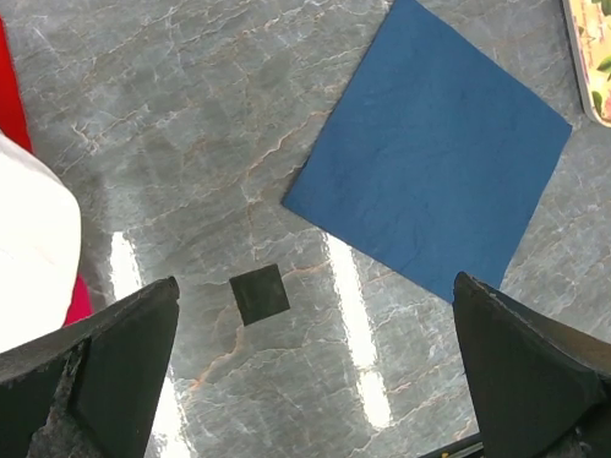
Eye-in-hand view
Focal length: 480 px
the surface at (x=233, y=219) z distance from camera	35.3 centimetres
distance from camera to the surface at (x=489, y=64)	40.3 centimetres
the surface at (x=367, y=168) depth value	37.7 centimetres
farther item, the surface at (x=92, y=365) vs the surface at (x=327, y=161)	the surface at (x=327, y=161)
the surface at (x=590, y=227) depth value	43.9 centimetres
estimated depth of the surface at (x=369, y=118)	37.6 centimetres
